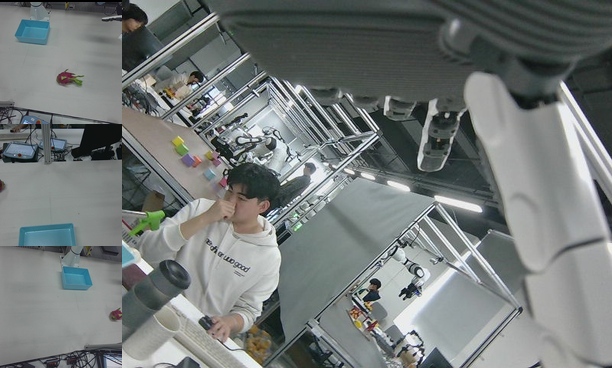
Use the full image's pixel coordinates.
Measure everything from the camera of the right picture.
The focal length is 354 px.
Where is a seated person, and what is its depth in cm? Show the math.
Position in the image: (221, 253)
Opposite edges: (197, 199), (268, 299)
Span in pixels = sqrt((268 - 197)**2 + (299 - 199)**2) = 123 px
Physical span ~ 50.3 cm
Depth = focal length * physical span / span in pixels = 354 * 50.3 / 123 = 144.8 cm
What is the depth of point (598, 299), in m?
0.07
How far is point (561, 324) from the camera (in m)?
0.07
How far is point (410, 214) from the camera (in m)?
2.66
